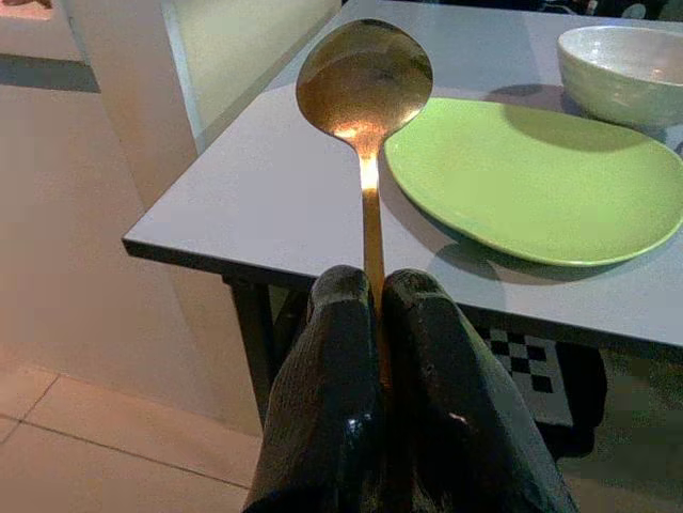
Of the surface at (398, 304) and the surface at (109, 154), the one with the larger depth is the surface at (109, 154).
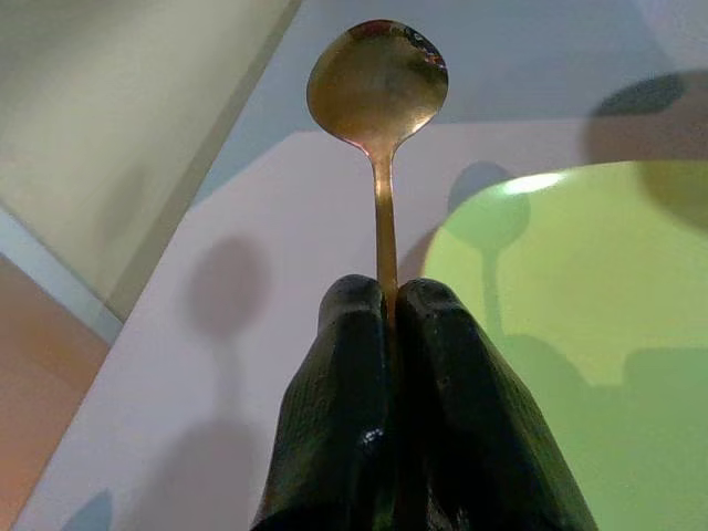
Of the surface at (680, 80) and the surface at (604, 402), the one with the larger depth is the surface at (680, 80).
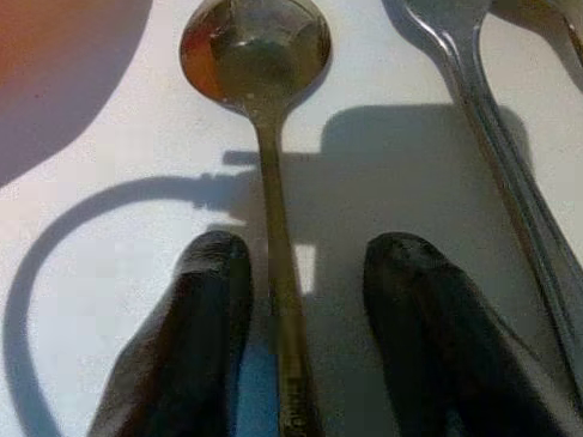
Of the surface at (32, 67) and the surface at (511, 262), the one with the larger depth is the surface at (32, 67).
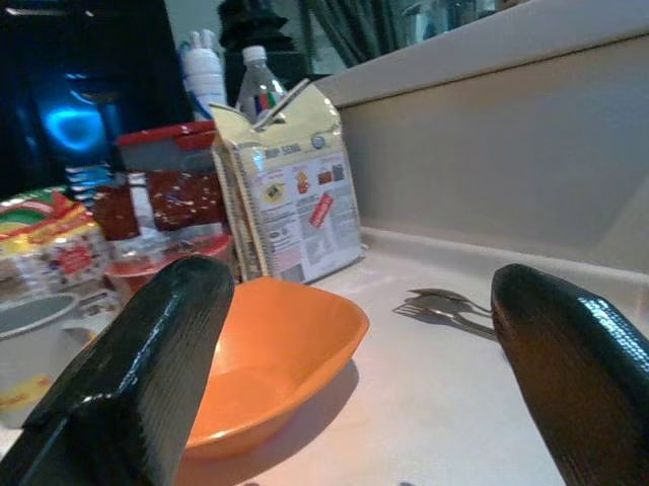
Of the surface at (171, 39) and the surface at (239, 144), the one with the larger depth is the surface at (171, 39).
